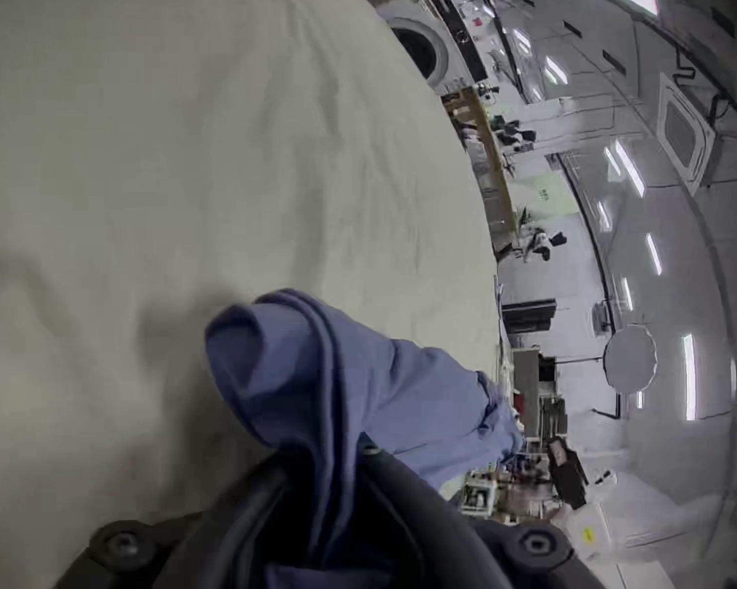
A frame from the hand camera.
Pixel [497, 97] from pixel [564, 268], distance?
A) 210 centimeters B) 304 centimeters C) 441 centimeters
C
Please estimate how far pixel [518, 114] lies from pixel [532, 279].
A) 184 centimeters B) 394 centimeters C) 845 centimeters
B
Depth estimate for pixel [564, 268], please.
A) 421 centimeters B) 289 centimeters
A
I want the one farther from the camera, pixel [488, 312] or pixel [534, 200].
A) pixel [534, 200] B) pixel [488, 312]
A
